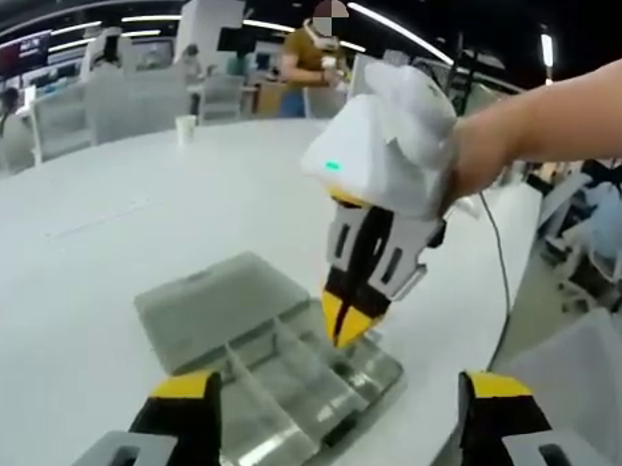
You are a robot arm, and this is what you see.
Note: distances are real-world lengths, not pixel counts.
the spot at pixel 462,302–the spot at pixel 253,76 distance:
486.5 cm
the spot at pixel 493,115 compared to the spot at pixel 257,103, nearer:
the spot at pixel 493,115
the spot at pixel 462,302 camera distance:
36.8 cm
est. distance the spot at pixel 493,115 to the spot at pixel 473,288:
32.4 cm
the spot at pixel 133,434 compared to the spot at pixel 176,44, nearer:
the spot at pixel 133,434
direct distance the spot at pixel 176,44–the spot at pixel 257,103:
193.6 cm
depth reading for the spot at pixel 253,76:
419.2 cm
